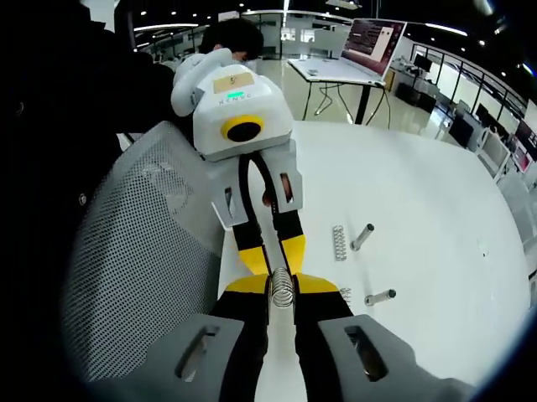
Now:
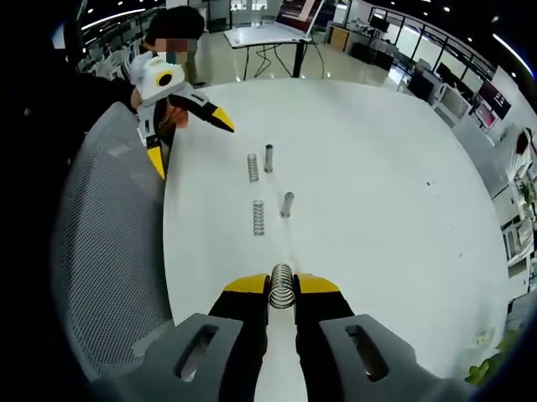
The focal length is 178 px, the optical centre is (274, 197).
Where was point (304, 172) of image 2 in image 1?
[388, 249]
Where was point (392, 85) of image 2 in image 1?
[433, 129]
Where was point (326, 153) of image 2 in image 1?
[407, 225]
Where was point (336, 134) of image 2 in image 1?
[413, 200]
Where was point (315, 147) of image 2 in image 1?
[396, 217]
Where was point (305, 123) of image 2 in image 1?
[385, 185]
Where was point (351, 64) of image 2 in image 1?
[397, 105]
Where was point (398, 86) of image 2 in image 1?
[438, 130]
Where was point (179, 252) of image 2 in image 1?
hidden
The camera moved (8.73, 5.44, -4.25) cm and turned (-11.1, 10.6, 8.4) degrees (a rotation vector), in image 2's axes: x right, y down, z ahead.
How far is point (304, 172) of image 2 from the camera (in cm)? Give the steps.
Match in image 1: (388, 249)
Lens distortion: too large to triangulate
Estimated depth ≈ 31.6 cm
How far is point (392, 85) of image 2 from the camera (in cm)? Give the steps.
Match in image 1: (433, 129)
Lens distortion: too large to triangulate
Estimated depth ≈ 260.2 cm
